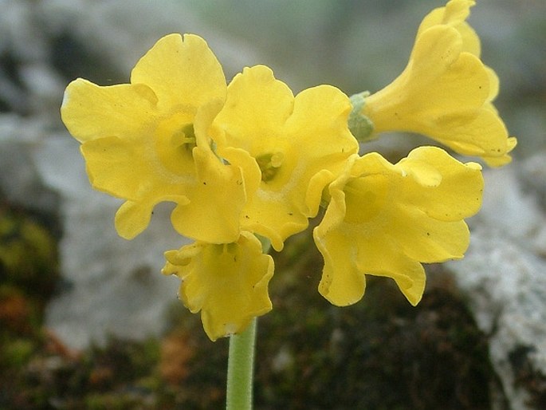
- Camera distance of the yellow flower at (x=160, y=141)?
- roughly 12.8 cm
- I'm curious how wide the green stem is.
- roughly 0.3 cm
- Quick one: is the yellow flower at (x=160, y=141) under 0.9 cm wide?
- no
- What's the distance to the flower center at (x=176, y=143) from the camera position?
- roughly 12.8 cm
